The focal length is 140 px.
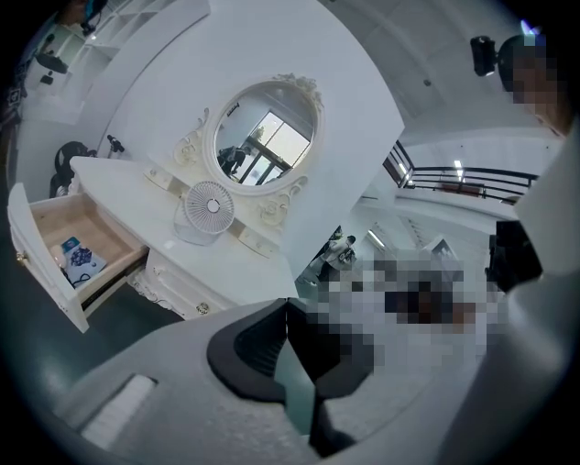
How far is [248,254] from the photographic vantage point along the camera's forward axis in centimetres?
53.8

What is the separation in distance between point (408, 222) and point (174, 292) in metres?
4.27

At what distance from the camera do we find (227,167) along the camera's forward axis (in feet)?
2.04

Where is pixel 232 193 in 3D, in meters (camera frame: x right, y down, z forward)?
(-0.273, -0.187, 0.614)

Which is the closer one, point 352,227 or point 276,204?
point 276,204

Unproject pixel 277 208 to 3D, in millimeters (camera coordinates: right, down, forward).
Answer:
(-63, -118, 671)

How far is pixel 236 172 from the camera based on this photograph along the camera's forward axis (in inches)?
25.21

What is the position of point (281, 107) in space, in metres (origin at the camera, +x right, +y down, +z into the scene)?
(-0.044, -0.666, 0.587)

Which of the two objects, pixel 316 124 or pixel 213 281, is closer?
pixel 213 281

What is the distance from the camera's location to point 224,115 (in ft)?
1.73

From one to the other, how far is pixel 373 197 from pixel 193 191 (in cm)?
383.8

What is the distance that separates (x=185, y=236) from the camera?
1.083ft

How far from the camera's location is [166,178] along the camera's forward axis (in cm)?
43.8

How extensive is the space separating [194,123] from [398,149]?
12.796ft

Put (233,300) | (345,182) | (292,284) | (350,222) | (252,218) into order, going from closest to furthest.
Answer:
1. (233,300)
2. (292,284)
3. (252,218)
4. (345,182)
5. (350,222)

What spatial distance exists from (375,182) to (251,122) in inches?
109.34

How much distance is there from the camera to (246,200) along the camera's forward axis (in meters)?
0.64

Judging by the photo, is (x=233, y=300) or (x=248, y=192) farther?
(x=248, y=192)

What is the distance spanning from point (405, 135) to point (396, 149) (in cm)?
59.2

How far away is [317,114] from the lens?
56.2 cm

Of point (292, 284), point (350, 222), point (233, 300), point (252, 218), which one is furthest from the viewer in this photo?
point (350, 222)

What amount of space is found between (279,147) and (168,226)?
24.40 inches

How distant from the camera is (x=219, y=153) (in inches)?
23.45
